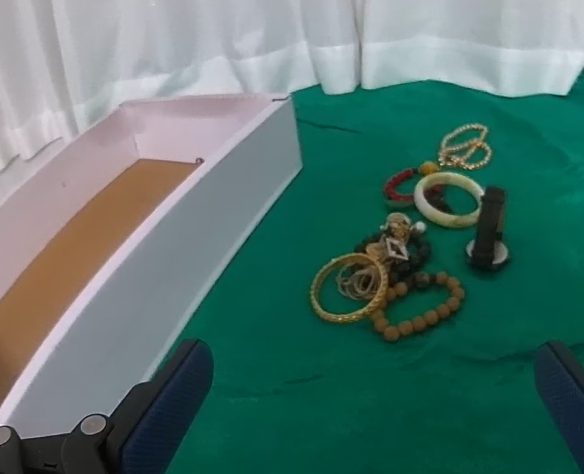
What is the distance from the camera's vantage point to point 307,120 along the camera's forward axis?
586 millimetres

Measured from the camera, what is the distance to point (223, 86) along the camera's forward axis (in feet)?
2.323

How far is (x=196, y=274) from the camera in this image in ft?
1.067

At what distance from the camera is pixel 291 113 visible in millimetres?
423

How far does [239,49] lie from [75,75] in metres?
0.373

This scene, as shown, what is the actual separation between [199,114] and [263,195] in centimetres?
15.8

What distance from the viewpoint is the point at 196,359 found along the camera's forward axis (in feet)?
0.331

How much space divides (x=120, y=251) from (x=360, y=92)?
1.693ft

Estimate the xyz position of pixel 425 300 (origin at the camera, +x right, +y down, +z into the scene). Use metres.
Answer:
(0.105, 0.052, 0.290)

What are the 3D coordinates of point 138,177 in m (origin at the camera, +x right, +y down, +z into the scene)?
(-0.234, -0.087, 0.541)

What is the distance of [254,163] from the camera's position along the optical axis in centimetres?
37.9

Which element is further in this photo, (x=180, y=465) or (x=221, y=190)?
(x=221, y=190)

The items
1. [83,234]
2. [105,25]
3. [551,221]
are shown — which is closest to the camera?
[551,221]

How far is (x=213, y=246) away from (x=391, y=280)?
6.24 inches

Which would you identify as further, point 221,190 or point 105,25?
point 105,25

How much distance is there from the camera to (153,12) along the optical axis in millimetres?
615

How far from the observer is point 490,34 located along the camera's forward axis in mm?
519

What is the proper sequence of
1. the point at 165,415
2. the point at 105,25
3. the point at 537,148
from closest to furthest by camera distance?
the point at 165,415
the point at 537,148
the point at 105,25

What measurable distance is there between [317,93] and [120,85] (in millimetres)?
433

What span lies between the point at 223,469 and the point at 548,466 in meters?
0.208

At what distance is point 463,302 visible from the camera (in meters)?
0.279

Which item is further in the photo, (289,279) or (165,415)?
(289,279)

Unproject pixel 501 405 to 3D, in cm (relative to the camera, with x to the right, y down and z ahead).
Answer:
(13.3, 11.3, 20.7)
